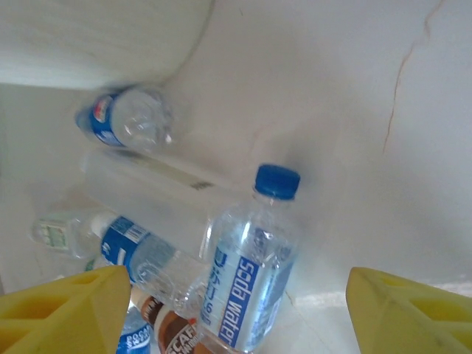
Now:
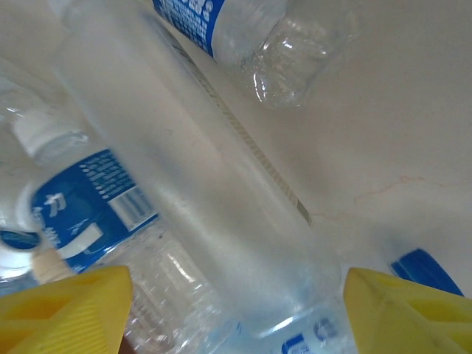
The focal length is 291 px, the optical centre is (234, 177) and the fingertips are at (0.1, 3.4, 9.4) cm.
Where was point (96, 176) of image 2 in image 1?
[117, 228]
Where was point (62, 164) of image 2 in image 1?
[106, 231]
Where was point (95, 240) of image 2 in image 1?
[124, 256]
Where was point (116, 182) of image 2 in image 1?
[126, 226]
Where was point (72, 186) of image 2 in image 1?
[109, 236]
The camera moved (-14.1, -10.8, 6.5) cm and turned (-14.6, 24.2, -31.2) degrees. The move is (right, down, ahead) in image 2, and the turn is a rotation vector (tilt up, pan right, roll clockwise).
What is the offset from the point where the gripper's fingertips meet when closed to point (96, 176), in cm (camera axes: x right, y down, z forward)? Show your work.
Match in image 1: (117, 228)
Lens distortion: small
With the camera's turn undone = (117, 228) rotated by (14.6, -24.2, 31.2) degrees = (-58, 26)
Shift in x = -58 - 96 = -154 px
Pixels from centre = -58 - 234 = -292 px
Depth = (focal length * move right - pixels from centre * move ahead) / shift = (291 * (-14.1) - (-292) * 6.5) / (-154) = (-4103.1 - (-1898)) / (-154) = -2205.1 / (-154) = 14.3 cm
Right of the camera = (x - centre x) * depth / focal length = (96 - 234) * 14.3 / 291 = -6.8 cm
Down from the camera = (y - centre y) * depth / focal length = (176 - 177) * 14.3 / 291 = 0.0 cm
From the fingertips = (right, down, depth) - fingertips = (-6.8, 0.0, 14.3) - (0.1, 3.4, 9.4) = (-6.9, -3.4, 4.9) cm
Would the fingertips close on that exact spot? no
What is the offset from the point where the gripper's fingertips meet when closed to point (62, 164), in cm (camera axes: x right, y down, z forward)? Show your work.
Match in image 1: (106, 231)
Lens distortion: small
With the camera's turn undone = (106, 231) rotated by (14.6, -24.2, 31.2) degrees = (-79, 19)
Shift in y = 19 - 164 = -145 px
Pixels from centre = 19 - 177 = -158 px
Depth = (focal length * move down - pixels from centre * move ahead) / shift = (291 * (-10.8) - (-158) * 6.5) / (-145) = (-3142.8 - (-1027)) / (-145) = -2115.8 / (-145) = 14.6 cm
Right of the camera = (x - centre x) * depth / focal length = (62 - 234) * 14.6 / 291 = -8.6 cm
Down from the camera = (y - centre y) * depth / focal length = (164 - 177) * 14.6 / 291 = -0.7 cm
From the fingertips = (right, down, depth) - fingertips = (-8.6, -0.7, 14.6) - (0.1, 3.4, 9.4) = (-8.7, -4.1, 5.2) cm
Would the fingertips close on that exact spot? no
